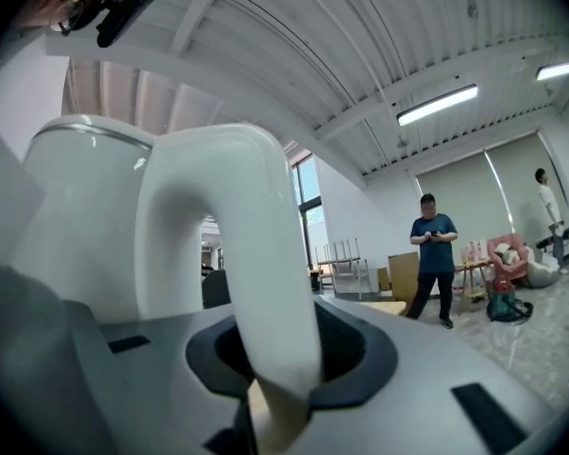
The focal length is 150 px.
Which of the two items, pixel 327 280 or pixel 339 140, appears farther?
pixel 327 280

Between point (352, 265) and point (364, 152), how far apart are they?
2.301 m

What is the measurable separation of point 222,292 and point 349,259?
2346 millimetres

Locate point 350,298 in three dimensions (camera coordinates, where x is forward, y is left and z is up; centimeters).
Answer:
(280.1, -133.4, -146.7)

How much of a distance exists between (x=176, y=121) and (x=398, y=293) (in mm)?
8228

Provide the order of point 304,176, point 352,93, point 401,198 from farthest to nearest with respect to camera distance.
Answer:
point 304,176 → point 401,198 → point 352,93

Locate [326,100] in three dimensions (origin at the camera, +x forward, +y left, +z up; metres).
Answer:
(1.501, -0.501, 1.583)

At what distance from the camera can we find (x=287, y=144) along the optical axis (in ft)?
16.232

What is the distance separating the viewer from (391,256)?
108.83 inches

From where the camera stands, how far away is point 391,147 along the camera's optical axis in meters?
2.289

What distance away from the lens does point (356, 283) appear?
308.8 centimetres

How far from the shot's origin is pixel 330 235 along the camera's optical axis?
3862 millimetres

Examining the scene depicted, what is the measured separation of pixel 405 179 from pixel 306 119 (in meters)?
2.497

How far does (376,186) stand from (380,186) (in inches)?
3.68

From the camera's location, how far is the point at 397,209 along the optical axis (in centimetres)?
274.8

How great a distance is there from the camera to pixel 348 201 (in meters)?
3.566

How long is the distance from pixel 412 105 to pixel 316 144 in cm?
158.1

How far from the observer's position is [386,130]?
6.252ft

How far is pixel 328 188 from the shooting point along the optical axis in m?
4.006

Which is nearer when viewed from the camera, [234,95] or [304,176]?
[234,95]

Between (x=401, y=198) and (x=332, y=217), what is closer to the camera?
(x=401, y=198)

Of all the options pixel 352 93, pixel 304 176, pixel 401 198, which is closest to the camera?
pixel 352 93

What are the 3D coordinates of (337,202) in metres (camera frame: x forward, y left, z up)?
(3.778, -1.374, 0.641)
